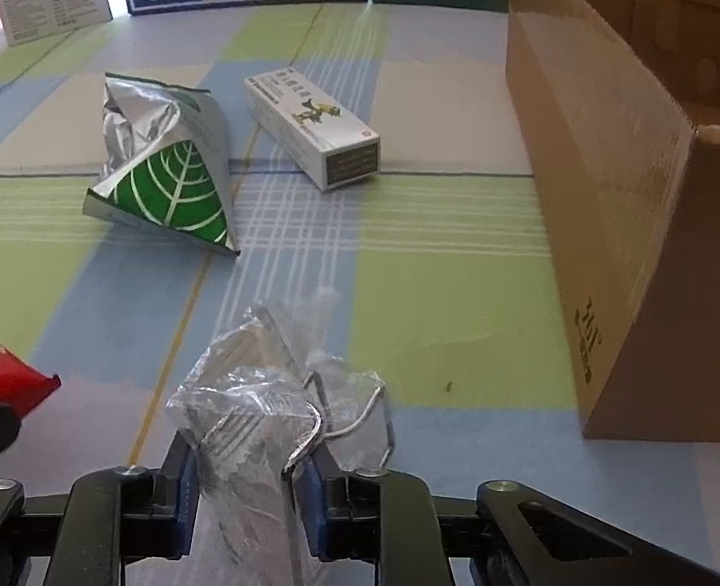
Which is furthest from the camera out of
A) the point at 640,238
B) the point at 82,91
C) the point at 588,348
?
the point at 82,91

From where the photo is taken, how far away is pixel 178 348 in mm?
255

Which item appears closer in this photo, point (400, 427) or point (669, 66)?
point (400, 427)

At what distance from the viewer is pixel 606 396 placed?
0.20 metres

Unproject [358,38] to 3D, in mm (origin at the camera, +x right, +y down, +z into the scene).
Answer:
(5, -238, 529)

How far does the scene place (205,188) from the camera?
1.003 ft

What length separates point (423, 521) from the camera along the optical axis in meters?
0.08

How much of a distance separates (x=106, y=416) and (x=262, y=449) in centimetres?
13.0

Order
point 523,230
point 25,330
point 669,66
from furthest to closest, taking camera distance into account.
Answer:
point 669,66 → point 523,230 → point 25,330

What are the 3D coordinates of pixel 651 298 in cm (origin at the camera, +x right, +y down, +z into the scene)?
(9.1, 0.1, 17.0)

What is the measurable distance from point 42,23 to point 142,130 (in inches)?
16.27

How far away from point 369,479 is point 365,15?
1.882 ft

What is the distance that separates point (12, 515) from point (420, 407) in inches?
7.03

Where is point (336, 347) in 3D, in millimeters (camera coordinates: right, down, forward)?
(-10, 23, 258)

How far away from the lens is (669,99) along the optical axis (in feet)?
0.48

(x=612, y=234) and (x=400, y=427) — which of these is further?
(x=400, y=427)

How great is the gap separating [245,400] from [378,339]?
5.30 inches

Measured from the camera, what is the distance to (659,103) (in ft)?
0.50

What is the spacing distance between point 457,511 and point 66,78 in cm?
55.3

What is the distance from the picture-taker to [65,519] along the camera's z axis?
0.07 m

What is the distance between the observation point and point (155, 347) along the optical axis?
25.6 centimetres

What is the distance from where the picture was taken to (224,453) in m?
0.13
